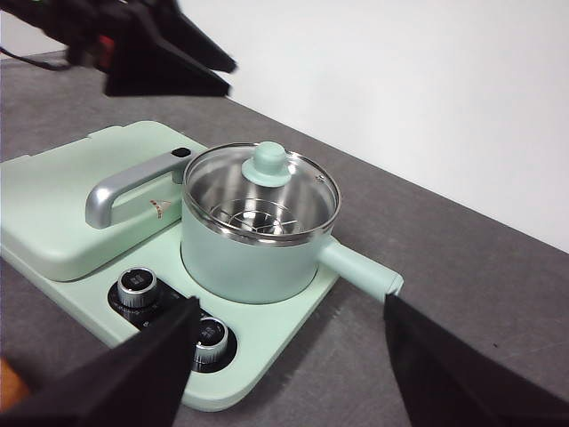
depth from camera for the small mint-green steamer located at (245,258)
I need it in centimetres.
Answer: Close to 35.5 cm.
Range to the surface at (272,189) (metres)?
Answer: The camera is 0.404 m from the surface at (272,189).
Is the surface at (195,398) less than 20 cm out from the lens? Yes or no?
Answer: no
